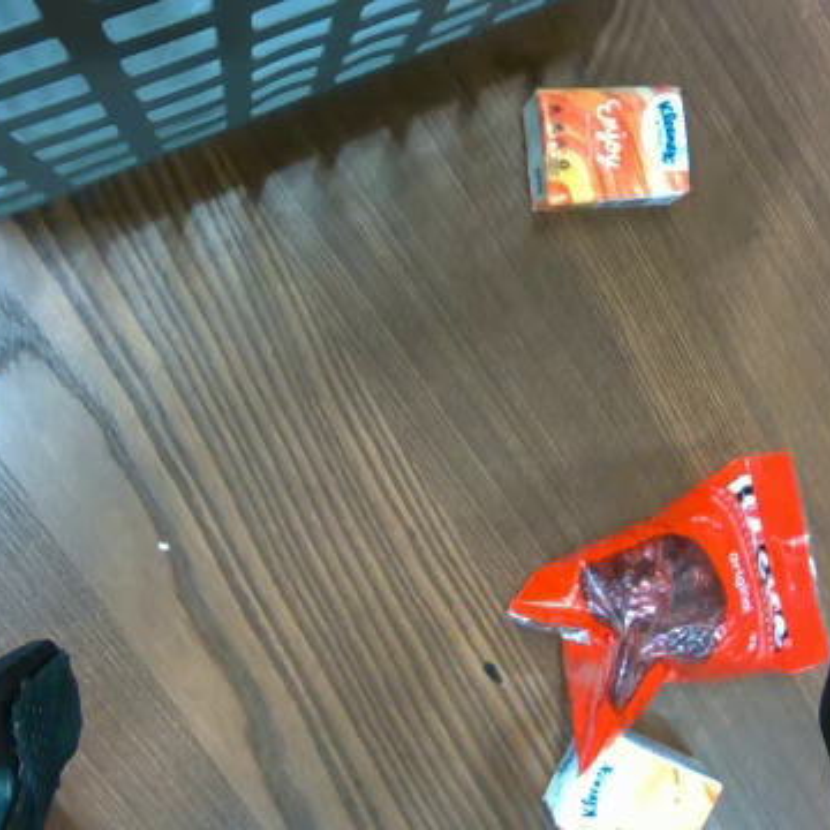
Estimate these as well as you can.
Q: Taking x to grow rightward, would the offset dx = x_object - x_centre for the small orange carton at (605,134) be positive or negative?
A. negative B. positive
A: B
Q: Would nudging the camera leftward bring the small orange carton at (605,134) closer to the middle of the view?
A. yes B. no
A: B
